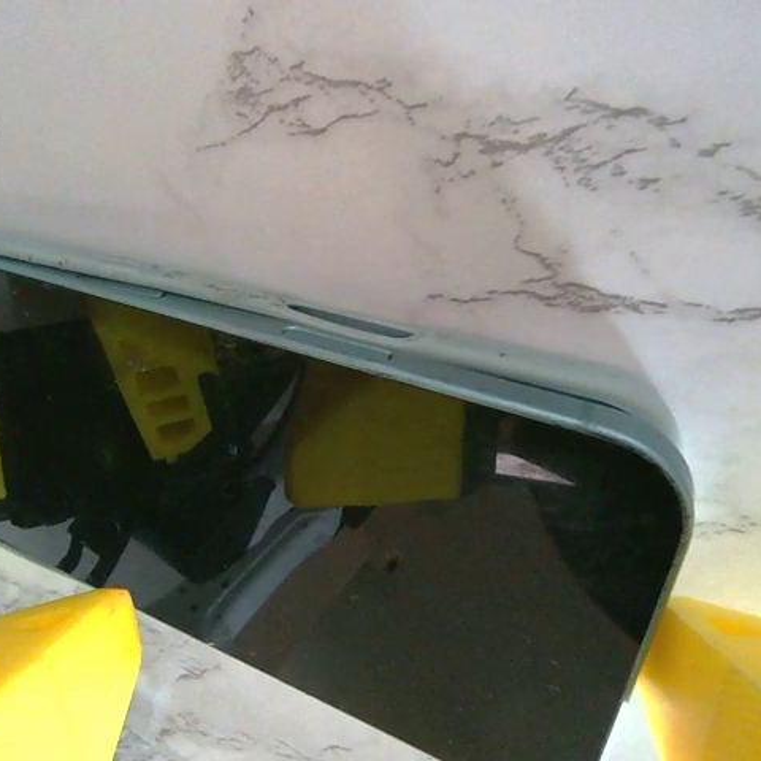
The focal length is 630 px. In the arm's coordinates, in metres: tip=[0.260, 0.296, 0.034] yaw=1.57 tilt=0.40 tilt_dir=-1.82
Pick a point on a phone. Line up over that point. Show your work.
Phone: pixel (424, 523)
Going straight down, the gripper lands at: (412, 584)
Gap right in the picture: about 0.002 m
Gap up in the picture: about 0.012 m
Picture right, in the arm's axes = (cos(yaw), sin(yaw)) = (cos(1.57), sin(1.57)) = (0.001, 1.000)
Picture up, in the arm's axes = (-sin(yaw), cos(yaw)) = (-1.000, 0.001)
Move = gap right * picture right + gap up * picture up = 0.002 * (0.001, 1.000) + 0.012 * (-1.000, 0.001) = (-0.012, 0.002) m
New position = tip + move = (0.260, 0.296) + (-0.012, 0.002) = (0.248, 0.298) m
Length of the move = sqrt((-0.012)^2 + 0.002^2) = 0.012 m
Lined up to begin with (within 0.02 m)? 0.012 < 0.02, so yes
